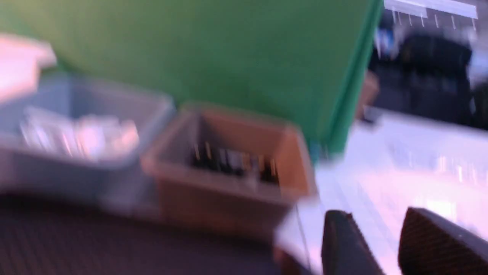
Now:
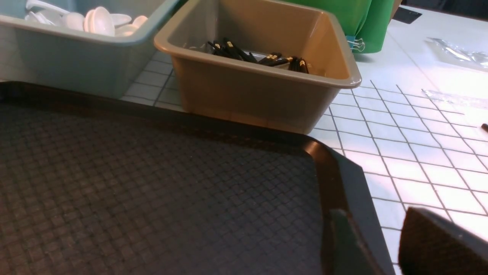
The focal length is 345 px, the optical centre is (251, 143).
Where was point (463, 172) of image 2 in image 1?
out of view
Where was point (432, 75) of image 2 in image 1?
[391, 180]
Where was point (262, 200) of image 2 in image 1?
out of view
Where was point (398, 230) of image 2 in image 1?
out of view
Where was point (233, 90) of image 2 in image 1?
[205, 207]
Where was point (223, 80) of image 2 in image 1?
[197, 199]
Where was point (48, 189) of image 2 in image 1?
out of view
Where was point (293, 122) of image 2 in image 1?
[260, 235]
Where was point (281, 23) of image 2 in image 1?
[253, 135]
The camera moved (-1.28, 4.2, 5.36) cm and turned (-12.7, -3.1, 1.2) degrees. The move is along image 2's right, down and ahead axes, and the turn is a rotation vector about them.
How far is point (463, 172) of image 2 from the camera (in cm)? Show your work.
Same point in image 1: out of view, so can't triangulate
Depth by eye ~ 43.0 cm
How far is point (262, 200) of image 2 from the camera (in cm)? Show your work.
Same point in image 1: out of view, so can't triangulate
Depth by eye ~ 31.8 cm
